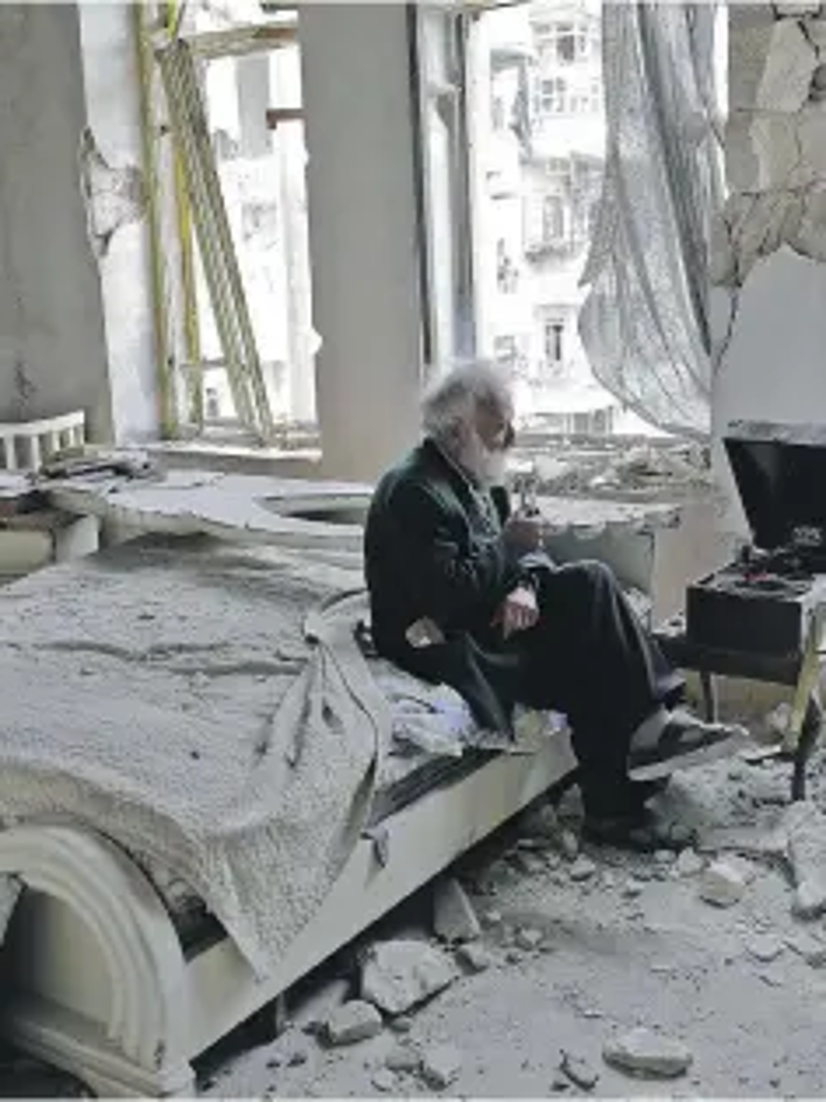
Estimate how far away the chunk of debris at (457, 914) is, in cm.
271.3
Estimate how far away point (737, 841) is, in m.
3.070
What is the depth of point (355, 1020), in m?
2.351
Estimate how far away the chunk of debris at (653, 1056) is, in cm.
223.4
